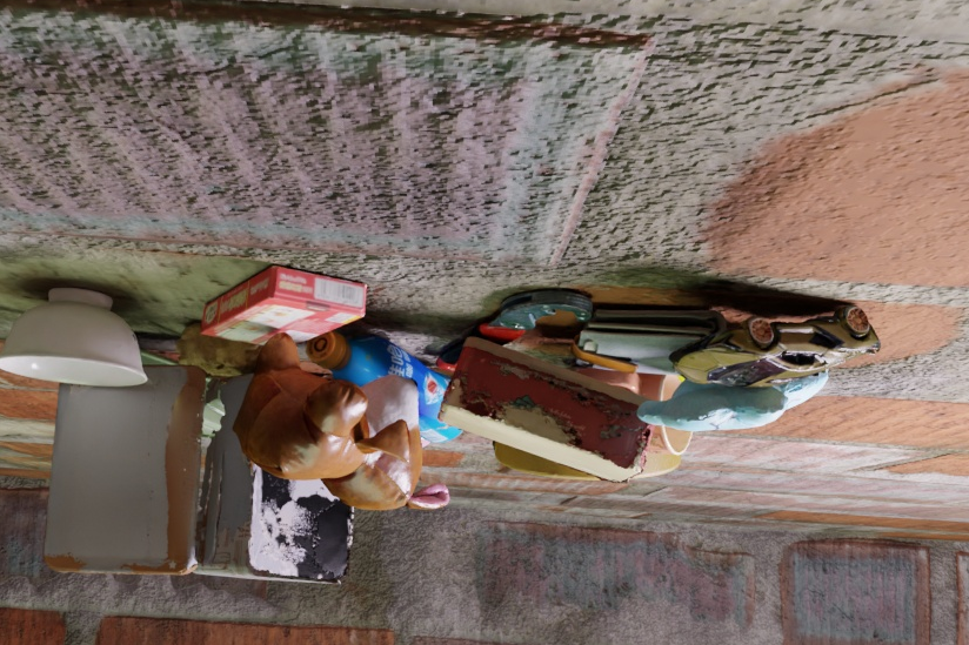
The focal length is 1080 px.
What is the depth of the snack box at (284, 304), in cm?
81.8
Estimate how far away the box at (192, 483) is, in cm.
92.7
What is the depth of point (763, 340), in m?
0.721
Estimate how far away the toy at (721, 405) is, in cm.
82.0
